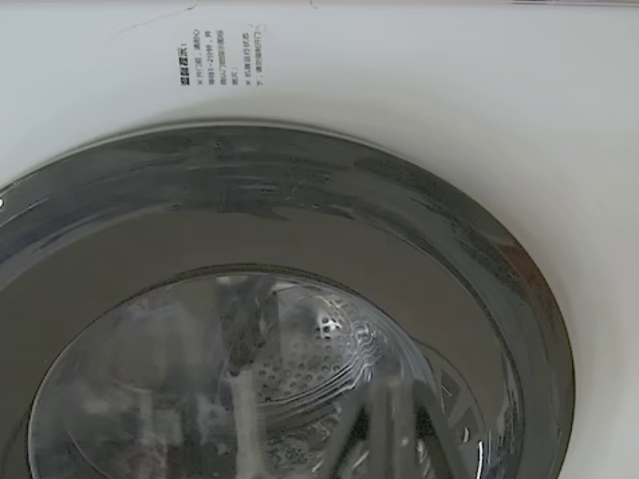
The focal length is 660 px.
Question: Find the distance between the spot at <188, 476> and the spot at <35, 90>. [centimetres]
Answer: roughly 30.1 centimetres

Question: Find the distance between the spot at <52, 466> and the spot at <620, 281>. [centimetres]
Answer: roughly 43.4 centimetres

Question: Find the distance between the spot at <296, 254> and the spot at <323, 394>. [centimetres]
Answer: roughly 14.7 centimetres

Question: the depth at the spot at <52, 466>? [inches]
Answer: roughly 19.1 inches

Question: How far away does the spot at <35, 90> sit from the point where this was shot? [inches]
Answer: roughly 15.8 inches

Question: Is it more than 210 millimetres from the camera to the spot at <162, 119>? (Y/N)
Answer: Y

